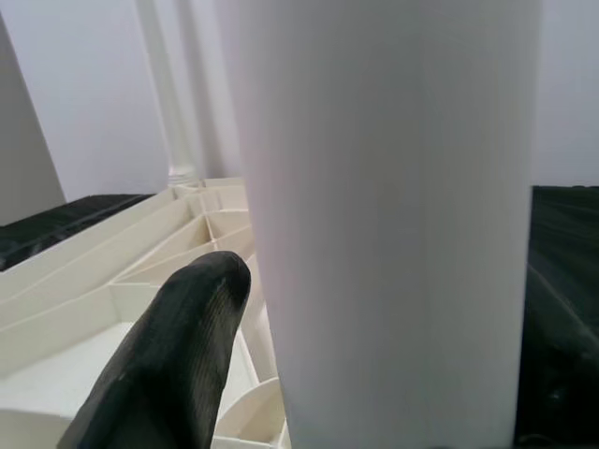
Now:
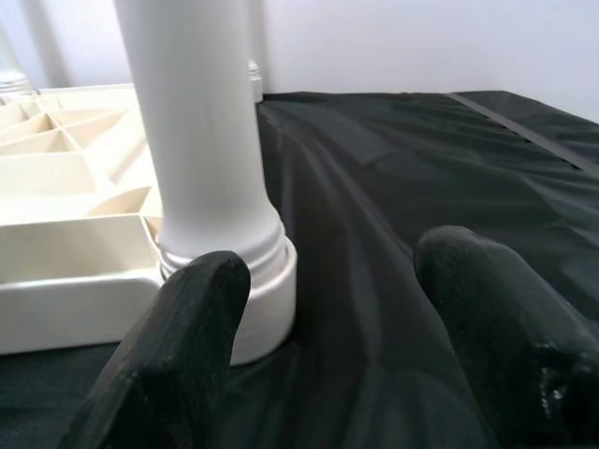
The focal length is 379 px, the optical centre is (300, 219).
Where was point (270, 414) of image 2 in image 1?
out of view
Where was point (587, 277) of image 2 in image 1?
out of view
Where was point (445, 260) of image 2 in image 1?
on the gripper
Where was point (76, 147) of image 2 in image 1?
hidden
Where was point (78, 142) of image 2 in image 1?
hidden
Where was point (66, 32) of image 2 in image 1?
[233, 129]
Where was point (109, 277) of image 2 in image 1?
out of view
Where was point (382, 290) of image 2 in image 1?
out of view
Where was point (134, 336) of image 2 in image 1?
on the gripper
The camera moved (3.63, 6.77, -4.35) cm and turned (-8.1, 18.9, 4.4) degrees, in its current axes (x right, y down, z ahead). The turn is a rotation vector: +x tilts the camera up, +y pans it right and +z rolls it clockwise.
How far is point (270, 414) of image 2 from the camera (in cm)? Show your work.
In image 1: out of view, so can't triangulate
Depth by eye ≈ 12.8 cm
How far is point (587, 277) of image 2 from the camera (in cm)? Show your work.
In image 1: out of view, so can't triangulate
Depth by eye ≈ 20.3 cm
